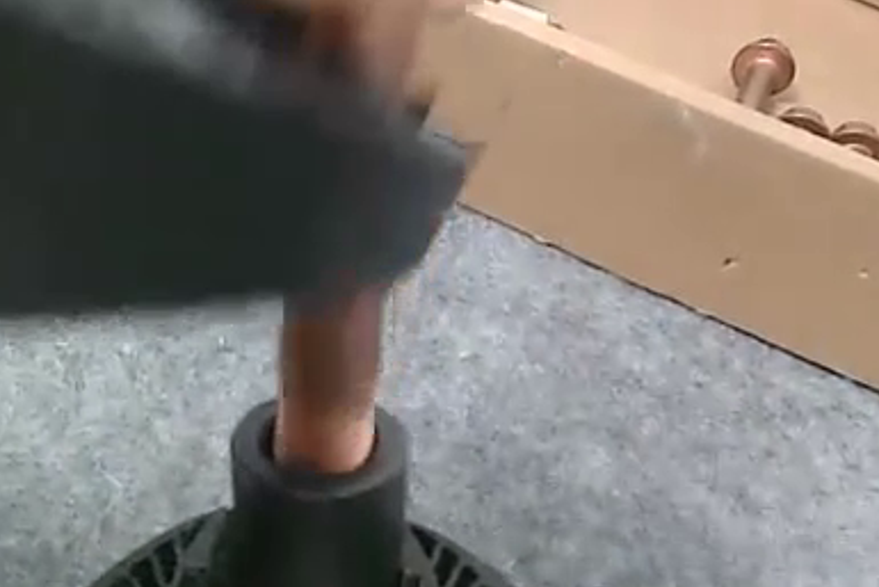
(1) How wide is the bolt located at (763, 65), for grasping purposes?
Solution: 2.1 cm.
